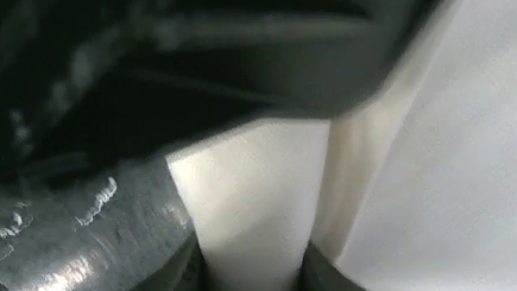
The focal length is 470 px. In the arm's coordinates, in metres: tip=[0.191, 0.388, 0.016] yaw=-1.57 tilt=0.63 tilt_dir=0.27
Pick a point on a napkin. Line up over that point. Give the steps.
Napkin: at (512, 152)
Going straight down, the gripper lands at: (250, 229)
Gap right in the image: about 0.076 m
Gap up in the image: about 0.027 m
Image right, in the arm's axes = (cos(yaw), sin(yaw)) = (cos(-1.57), sin(-1.57)) = (0.001, -1.000)
Image up, in the arm's axes = (-sin(yaw), cos(yaw)) = (1.000, 0.001)
Move = gap right * image right + gap up * image up = 0.076 * (0.001, -1.000) + 0.027 * (1.000, 0.001) = (0.027, -0.076) m
Target = tip + move = (0.191, 0.388) + (0.027, -0.076) = (0.218, 0.312) m
Length of the move = sqrt(0.027^2 + (-0.076)^2) = 0.081 m
Already lined up (within 0.02 m)? 0.081 >= 0.02, so no
